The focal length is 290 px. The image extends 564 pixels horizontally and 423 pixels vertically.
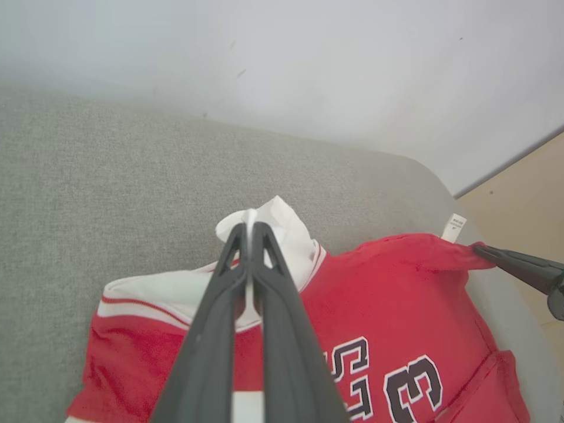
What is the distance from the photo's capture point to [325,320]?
0.240 meters

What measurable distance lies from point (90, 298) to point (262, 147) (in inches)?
10.18

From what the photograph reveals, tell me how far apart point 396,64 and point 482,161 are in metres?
0.692

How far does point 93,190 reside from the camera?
19.1 cm

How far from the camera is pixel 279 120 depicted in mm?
559

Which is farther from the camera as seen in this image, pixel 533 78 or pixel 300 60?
pixel 533 78

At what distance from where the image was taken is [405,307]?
0.305 metres

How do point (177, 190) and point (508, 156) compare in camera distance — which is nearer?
point (177, 190)

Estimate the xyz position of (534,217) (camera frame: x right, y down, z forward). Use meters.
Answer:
(0.876, 0.022, 1.062)

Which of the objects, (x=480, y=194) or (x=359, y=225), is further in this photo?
(x=480, y=194)

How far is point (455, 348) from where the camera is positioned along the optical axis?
31.1cm

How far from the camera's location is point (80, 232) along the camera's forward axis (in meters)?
0.168

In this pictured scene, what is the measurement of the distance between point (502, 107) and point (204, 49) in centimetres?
79.8

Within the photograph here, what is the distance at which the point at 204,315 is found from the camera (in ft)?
0.218

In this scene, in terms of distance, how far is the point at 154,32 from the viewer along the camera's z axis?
1.129ft

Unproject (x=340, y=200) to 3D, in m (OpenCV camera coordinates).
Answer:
(0.072, -0.013, 0.367)

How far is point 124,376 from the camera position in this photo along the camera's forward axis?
137 millimetres

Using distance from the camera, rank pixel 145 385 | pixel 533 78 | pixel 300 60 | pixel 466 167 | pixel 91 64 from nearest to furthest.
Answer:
pixel 145 385
pixel 91 64
pixel 300 60
pixel 533 78
pixel 466 167

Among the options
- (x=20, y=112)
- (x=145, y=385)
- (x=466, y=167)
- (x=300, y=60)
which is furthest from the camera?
(x=466, y=167)

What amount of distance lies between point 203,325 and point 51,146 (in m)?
0.219

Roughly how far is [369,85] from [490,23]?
23.6 cm

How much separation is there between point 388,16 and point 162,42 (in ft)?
1.142

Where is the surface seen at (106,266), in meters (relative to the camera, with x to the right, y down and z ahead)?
(-0.110, 0.035, 0.165)
